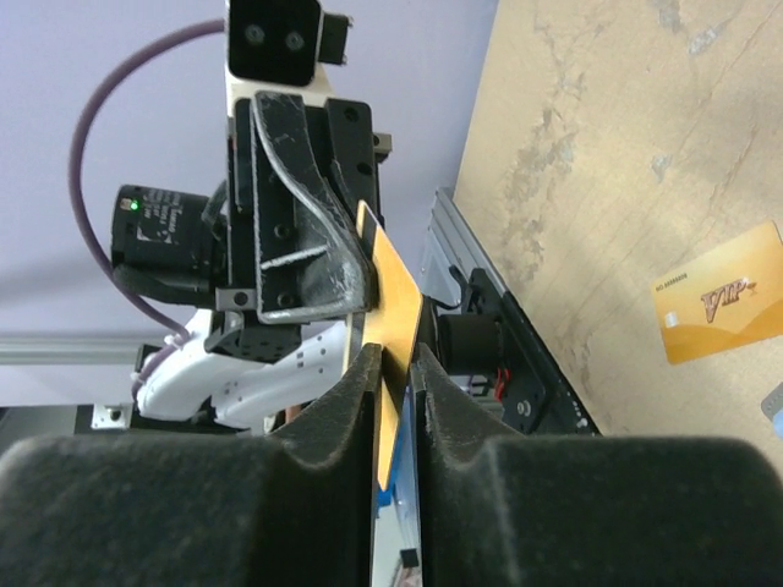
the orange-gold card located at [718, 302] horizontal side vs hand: right
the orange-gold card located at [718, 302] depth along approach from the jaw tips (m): 0.078
